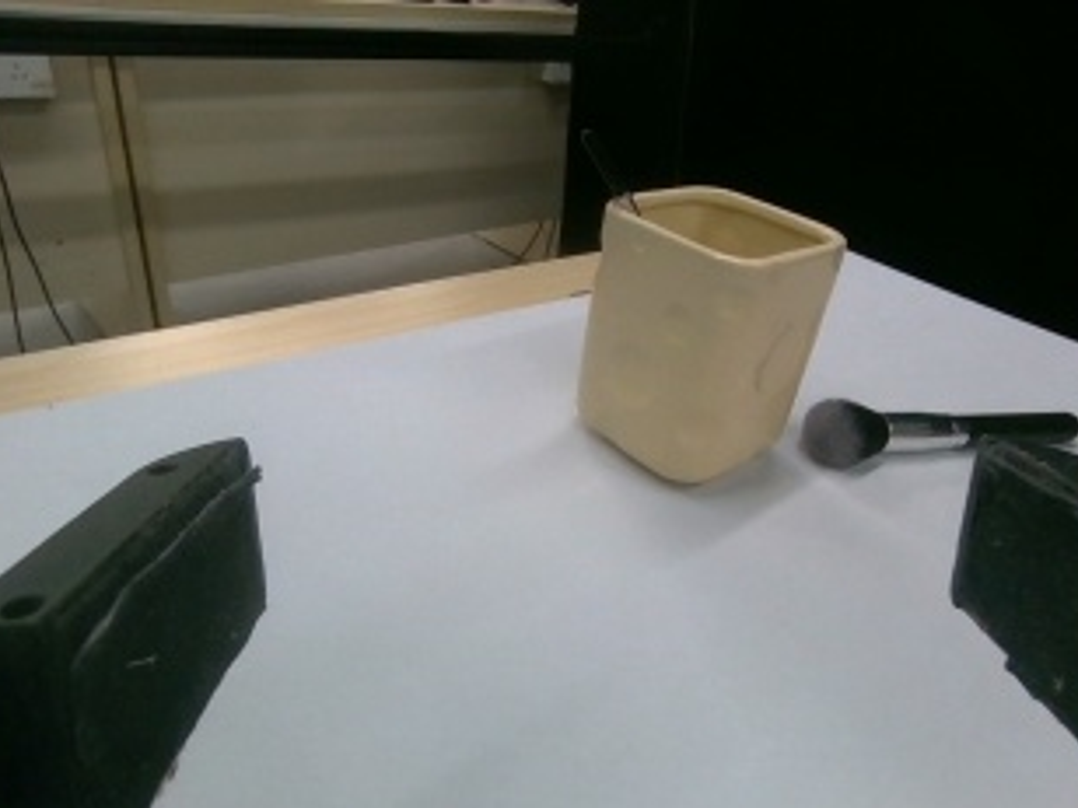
Which side of the photo is the cream square cup on, right or left? Return JSON.
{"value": "right"}
Suppose the cream square cup gets nudged to the left in the picture; would it end up more centred? Return JSON.
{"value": "yes"}
